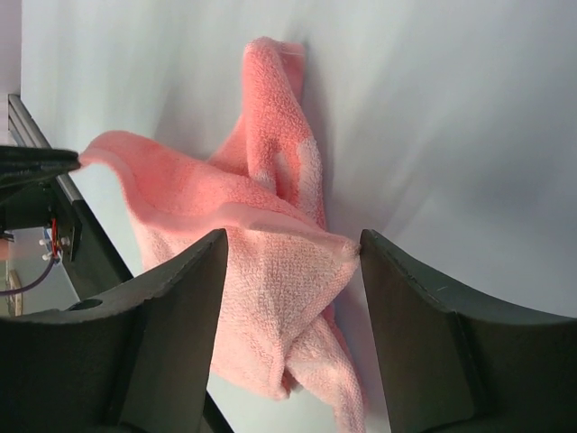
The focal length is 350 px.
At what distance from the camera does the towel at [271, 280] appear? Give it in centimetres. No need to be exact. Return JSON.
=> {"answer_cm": 18}
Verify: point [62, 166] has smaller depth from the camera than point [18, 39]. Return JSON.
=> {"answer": true}
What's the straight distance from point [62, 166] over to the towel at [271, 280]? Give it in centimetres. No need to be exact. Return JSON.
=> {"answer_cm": 17}
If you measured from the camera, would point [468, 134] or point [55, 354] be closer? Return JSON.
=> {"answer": "point [55, 354]"}
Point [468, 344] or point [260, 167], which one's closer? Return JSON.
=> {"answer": "point [468, 344]"}
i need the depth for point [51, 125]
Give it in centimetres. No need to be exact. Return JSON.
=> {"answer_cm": 54}
